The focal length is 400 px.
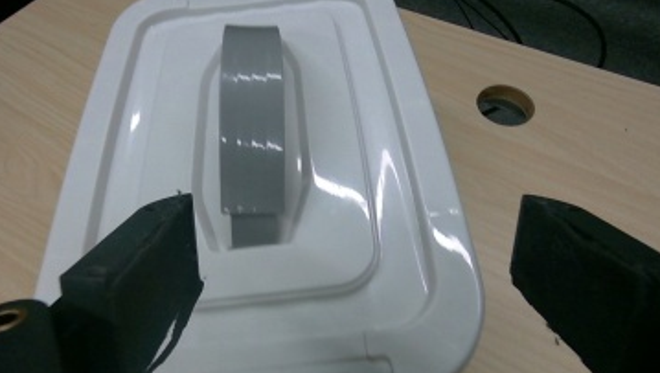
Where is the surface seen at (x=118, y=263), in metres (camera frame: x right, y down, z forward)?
(-0.034, 0.013, 0.064)

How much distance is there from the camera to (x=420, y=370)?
0.465ft

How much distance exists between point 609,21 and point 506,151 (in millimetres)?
1345

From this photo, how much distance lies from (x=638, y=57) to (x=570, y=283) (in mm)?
1514

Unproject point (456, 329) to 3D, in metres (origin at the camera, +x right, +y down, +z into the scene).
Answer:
(0.046, 0.053, 0.147)

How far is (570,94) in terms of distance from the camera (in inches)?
14.29

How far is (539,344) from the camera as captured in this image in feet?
0.825

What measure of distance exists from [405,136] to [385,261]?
0.198ft

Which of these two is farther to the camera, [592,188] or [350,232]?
[592,188]

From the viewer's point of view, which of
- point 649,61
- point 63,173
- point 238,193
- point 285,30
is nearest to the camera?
point 238,193

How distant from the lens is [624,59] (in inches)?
48.38

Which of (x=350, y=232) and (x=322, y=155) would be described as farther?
(x=322, y=155)

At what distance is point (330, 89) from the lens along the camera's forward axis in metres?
0.219

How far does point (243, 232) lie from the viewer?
17.8 cm

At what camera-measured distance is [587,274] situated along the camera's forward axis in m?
0.072

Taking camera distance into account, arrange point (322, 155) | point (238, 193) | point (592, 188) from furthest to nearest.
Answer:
point (592, 188), point (322, 155), point (238, 193)

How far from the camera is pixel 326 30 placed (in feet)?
0.797

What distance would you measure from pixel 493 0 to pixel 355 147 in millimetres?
1478

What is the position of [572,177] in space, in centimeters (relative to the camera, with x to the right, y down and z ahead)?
(19.1, -0.7, 31.9)

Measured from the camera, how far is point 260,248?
177 millimetres

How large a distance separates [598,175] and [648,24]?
1.368 m

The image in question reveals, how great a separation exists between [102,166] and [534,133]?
324 millimetres

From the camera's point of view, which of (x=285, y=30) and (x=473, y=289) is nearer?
(x=473, y=289)
